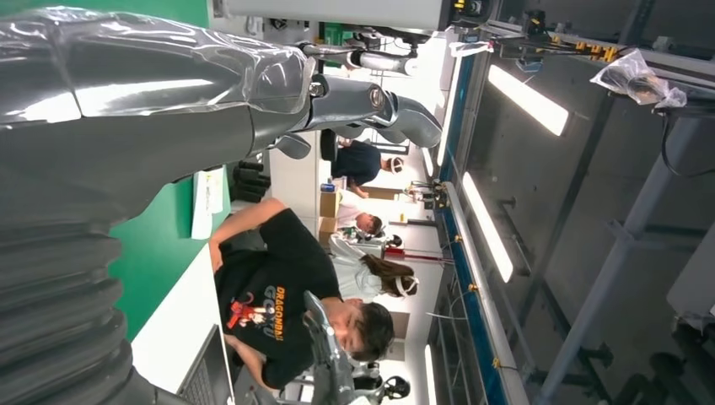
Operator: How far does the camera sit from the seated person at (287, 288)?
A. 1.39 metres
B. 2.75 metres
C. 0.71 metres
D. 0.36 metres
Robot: A
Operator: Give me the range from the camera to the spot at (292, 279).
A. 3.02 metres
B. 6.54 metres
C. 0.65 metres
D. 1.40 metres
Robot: D
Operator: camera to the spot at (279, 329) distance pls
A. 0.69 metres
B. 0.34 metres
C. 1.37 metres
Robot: C
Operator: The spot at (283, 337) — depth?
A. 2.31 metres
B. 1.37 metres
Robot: B
